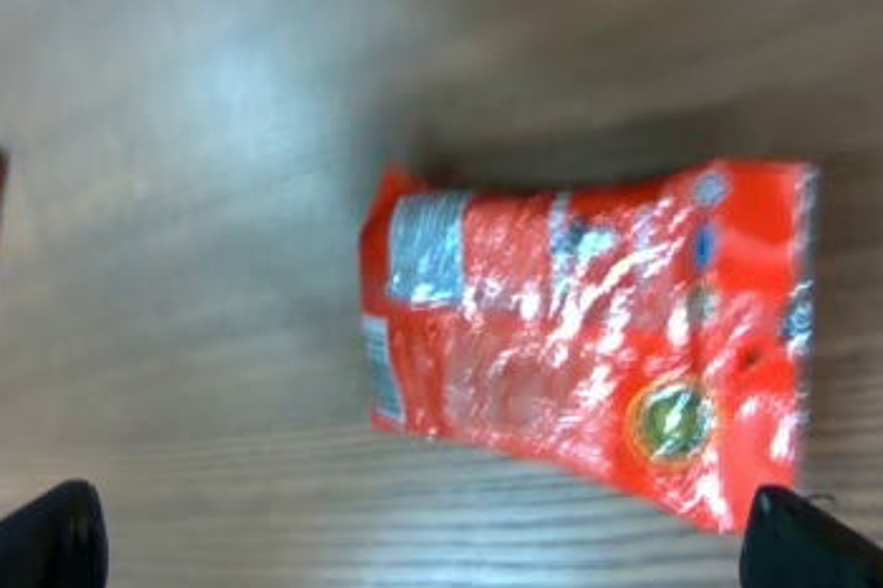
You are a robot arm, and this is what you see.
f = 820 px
Would the gripper have to move left or right to meet the thin red foil sachet seen at (591,314)?
Right.

Does the TCP fall short of the thin red foil sachet seen at (591,314) after 0.1 meters along its heading?
Yes.

